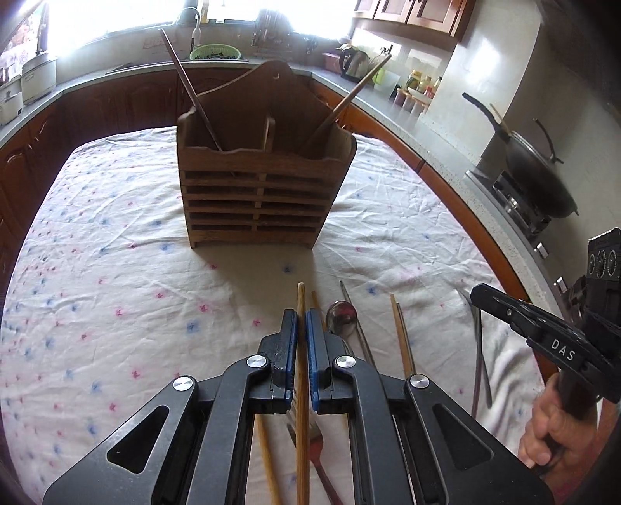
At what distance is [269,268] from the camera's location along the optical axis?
24.7 cm

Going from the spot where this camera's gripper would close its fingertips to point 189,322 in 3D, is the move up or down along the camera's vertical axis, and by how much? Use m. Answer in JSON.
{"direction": "down", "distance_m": 0.025}

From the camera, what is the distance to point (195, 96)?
16.4 cm

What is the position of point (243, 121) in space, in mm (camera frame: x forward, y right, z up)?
(198, -52, 126)

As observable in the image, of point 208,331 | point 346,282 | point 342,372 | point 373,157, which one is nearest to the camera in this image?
point 342,372

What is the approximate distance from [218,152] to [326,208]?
0.118 m

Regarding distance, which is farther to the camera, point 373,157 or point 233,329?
point 373,157

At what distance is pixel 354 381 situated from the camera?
0.070 metres

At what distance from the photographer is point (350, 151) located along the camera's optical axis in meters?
0.187

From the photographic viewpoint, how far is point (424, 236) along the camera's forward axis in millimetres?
354

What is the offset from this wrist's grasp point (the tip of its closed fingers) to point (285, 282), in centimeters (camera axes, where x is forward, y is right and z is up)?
(11.0, -1.3, 0.7)

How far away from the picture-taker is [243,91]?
0.582ft

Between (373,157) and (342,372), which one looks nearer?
(342,372)

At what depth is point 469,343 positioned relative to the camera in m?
0.241

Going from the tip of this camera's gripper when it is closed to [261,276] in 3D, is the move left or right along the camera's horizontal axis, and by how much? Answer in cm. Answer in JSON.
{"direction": "left", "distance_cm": 3.8}

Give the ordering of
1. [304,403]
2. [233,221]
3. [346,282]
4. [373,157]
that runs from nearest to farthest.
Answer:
1. [304,403]
2. [233,221]
3. [346,282]
4. [373,157]

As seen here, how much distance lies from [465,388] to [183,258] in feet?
1.159

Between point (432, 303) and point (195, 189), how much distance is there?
298 mm

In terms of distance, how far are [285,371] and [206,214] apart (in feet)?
0.585

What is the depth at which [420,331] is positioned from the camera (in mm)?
239

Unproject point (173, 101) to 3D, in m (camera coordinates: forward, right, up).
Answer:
(0.926, -0.649, 0.794)

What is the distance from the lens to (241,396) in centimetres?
6.1

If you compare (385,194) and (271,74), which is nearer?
(271,74)

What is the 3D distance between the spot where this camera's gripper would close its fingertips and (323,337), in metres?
0.037

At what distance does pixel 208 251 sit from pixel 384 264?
0.210 meters

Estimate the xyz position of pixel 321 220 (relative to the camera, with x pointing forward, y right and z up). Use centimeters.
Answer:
(24.7, 2.4, 3.6)

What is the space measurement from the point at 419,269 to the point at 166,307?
31.1 cm
